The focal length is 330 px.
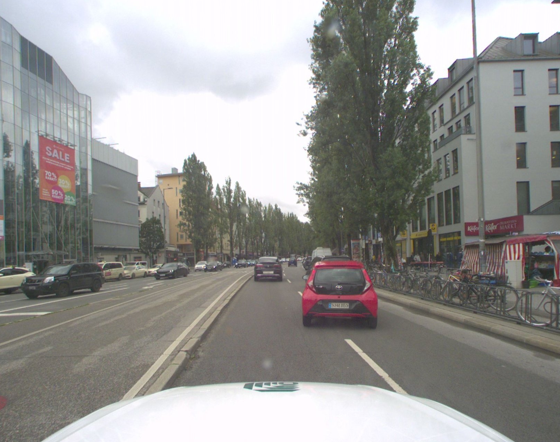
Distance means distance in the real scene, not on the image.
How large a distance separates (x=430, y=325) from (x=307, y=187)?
23715 mm

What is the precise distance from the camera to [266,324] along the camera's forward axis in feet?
23.9

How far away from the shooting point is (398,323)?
7491mm

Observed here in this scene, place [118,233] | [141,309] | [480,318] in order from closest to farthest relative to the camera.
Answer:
[480,318] → [141,309] → [118,233]

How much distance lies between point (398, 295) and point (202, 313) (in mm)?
7360

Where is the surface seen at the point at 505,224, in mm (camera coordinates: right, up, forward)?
(18814, -388, 28969)

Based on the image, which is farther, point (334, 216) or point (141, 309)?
point (334, 216)

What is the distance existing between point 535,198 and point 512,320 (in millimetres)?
31062

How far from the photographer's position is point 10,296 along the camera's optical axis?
17666 mm

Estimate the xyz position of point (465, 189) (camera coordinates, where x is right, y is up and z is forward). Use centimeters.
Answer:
(1705, 272, 3217)

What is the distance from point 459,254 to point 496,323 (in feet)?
43.3

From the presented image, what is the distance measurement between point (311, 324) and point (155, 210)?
77.2 m

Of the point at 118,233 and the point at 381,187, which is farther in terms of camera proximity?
the point at 118,233

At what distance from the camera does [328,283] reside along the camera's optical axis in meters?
7.06

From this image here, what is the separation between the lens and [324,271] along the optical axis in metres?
7.30

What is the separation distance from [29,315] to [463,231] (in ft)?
110

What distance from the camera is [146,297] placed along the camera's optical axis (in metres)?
12.4

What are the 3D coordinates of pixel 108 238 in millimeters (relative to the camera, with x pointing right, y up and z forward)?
(-27538, -2829, 52261)

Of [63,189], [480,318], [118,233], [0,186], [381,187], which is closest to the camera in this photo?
[480,318]

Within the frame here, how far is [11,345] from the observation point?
18.0ft

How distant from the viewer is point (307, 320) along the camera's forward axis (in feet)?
23.2

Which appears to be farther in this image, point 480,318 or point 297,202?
point 297,202

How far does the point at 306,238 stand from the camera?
77.3m
